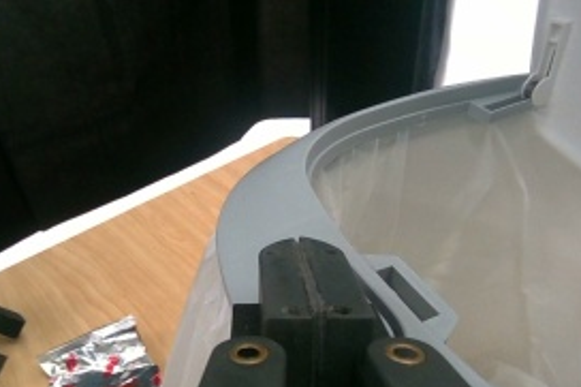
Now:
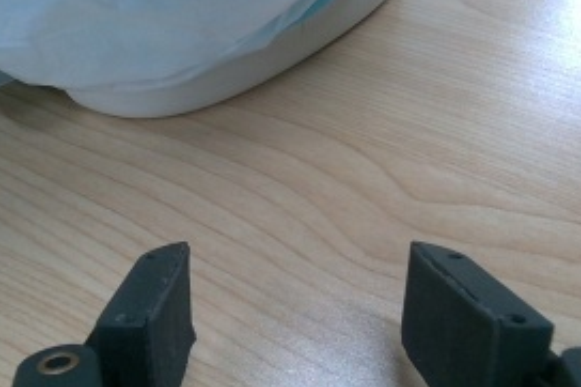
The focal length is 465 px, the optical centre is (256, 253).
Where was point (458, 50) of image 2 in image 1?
out of view
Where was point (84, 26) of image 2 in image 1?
out of view
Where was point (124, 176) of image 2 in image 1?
out of view
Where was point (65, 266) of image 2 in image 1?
out of view
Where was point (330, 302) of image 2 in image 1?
out of view
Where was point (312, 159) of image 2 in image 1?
out of view
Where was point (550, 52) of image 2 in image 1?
out of view
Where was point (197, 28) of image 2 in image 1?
out of view
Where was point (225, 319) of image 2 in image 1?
out of view
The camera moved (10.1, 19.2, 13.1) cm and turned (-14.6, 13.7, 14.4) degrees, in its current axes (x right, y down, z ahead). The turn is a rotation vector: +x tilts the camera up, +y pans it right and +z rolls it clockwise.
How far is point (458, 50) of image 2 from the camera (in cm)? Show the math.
In image 1: out of view, so can't triangulate
Estimated depth ≈ 17.5 cm
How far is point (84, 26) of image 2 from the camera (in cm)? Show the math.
In image 1: out of view, so can't triangulate
Estimated depth ≈ 11.2 cm
